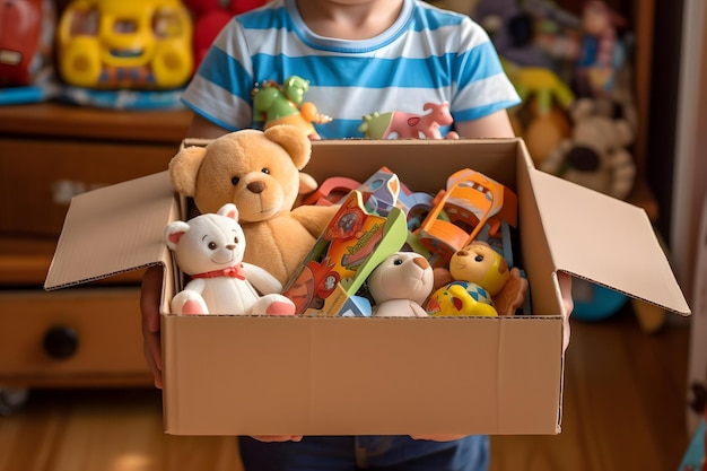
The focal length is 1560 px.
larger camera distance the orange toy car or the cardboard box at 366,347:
the orange toy car
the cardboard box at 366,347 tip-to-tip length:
0.5 m
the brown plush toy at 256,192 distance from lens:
1.5 m
